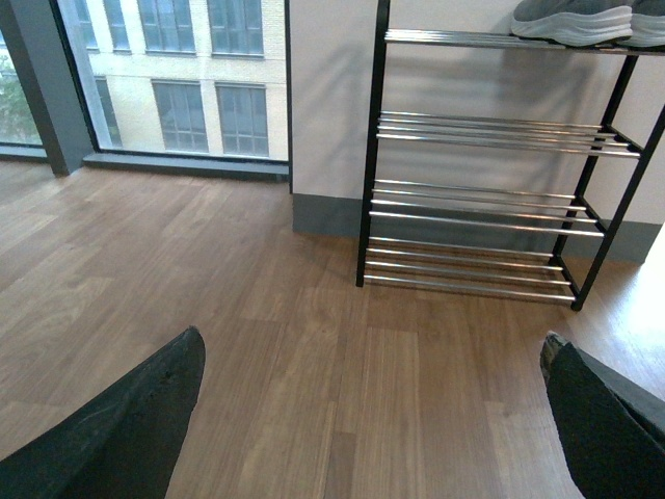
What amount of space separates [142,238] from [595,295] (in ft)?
3.88

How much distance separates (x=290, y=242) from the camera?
1.15m

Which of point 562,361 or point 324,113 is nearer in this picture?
point 562,361

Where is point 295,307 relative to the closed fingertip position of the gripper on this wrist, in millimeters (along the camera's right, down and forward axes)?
(-89, 92, 806)

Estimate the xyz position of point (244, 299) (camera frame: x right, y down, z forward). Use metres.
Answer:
(-0.196, 0.100, 0.930)

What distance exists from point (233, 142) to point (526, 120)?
1.16 metres

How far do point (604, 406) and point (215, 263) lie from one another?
1050 millimetres

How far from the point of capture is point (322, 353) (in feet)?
2.60

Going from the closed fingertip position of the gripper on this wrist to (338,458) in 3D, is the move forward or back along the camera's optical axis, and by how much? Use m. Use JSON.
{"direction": "forward", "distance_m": 0.516}

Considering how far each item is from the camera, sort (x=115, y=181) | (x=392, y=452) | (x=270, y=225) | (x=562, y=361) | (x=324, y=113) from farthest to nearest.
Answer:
(x=115, y=181) > (x=270, y=225) > (x=324, y=113) > (x=392, y=452) > (x=562, y=361)

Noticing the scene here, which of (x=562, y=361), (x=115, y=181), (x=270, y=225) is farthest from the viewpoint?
(x=115, y=181)

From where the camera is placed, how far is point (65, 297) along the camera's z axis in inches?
37.23

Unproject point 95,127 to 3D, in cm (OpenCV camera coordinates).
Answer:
(-97.1, -52.4, 168.3)

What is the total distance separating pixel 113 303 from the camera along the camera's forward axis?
929 mm

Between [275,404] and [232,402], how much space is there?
0.07 meters

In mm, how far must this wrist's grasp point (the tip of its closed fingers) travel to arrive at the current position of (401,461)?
595

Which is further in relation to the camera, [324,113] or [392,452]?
[324,113]

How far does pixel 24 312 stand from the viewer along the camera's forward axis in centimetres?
89.8

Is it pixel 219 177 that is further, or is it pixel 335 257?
pixel 219 177

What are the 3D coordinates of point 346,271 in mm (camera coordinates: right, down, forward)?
(35, 41, 1027)

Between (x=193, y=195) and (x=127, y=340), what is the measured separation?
73.2 cm

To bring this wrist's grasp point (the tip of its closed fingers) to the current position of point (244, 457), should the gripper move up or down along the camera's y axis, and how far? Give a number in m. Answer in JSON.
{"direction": "down", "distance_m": 0.282}

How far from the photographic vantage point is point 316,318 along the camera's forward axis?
0.88 metres

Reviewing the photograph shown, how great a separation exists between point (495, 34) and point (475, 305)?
536 mm

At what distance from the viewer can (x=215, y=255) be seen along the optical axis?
3.617ft

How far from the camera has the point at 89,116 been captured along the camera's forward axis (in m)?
1.66

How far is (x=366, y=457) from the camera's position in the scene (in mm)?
620
